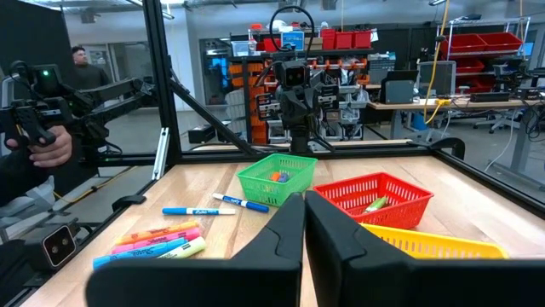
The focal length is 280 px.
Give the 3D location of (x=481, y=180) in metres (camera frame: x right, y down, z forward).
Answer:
(0.434, 0.054, 0.570)

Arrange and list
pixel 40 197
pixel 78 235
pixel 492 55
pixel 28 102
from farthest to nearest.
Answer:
pixel 492 55 → pixel 40 197 → pixel 28 102 → pixel 78 235

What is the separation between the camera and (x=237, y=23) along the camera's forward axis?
4.667 meters

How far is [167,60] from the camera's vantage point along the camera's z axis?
0.705 metres

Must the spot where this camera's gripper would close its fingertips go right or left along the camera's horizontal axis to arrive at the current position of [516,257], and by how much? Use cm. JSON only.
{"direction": "right", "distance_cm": 30.7}

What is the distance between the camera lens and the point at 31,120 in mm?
584

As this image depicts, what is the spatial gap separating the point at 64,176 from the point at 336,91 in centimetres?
285.3

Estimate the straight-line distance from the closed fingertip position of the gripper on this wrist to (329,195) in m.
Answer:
0.370

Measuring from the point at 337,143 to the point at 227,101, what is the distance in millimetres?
2151

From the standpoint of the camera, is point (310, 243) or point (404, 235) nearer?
point (310, 243)

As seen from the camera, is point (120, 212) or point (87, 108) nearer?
point (120, 212)

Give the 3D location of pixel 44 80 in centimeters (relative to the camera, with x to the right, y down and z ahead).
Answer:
(-56.9, -18.3, 67.2)

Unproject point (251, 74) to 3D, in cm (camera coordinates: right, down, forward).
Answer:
(-21.6, -74.9, 257.7)

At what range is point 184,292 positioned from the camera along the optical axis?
34mm

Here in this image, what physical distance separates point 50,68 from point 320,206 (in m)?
0.859

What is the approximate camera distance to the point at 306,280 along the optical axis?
33.6cm

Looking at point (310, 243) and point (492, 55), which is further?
point (492, 55)

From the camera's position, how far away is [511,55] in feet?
10.568

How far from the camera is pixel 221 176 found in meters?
0.673

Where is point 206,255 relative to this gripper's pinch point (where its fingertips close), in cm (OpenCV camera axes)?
(-10.7, 12.4, 27.9)

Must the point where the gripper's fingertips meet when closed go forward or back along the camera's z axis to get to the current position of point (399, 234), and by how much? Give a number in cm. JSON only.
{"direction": "forward", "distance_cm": 21.6}

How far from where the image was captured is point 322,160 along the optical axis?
0.752 m

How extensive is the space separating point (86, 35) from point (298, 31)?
13.490ft

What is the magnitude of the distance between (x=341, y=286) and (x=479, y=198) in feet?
1.913

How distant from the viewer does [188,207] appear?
20.70 inches

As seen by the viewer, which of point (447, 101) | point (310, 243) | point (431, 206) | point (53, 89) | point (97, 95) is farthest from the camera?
point (447, 101)

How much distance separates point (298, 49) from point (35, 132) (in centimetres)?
187.2
